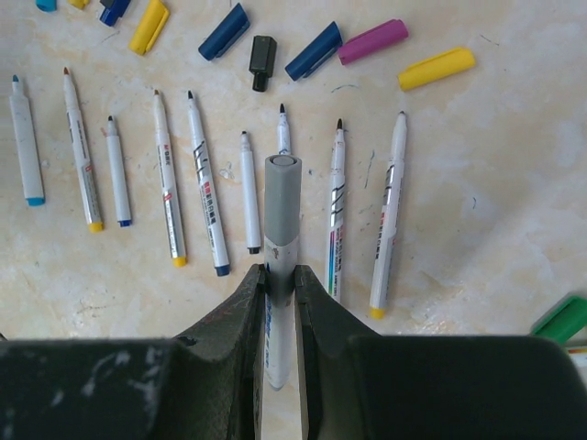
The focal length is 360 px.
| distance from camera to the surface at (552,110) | 0.20 m |
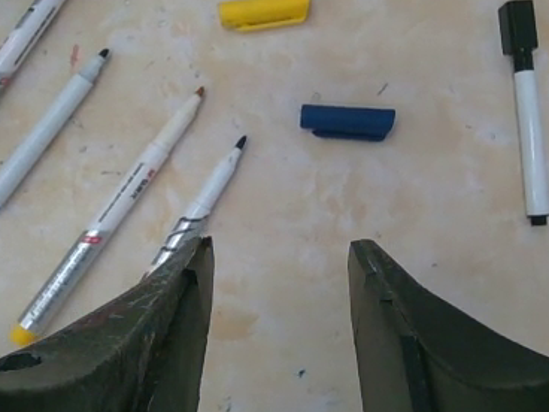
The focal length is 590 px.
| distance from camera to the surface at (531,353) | 0.08 m |
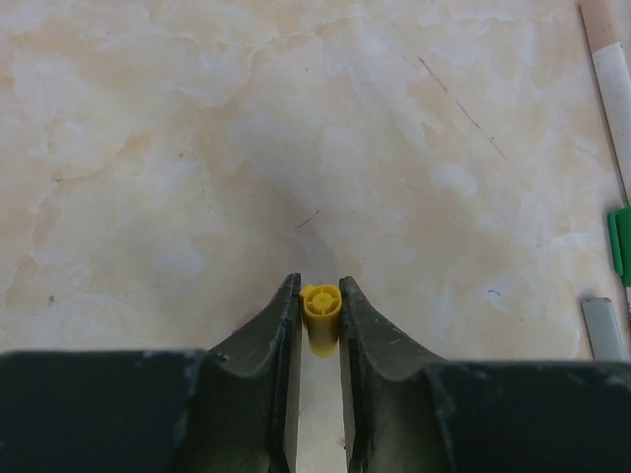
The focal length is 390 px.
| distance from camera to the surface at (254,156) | 0.17 m |
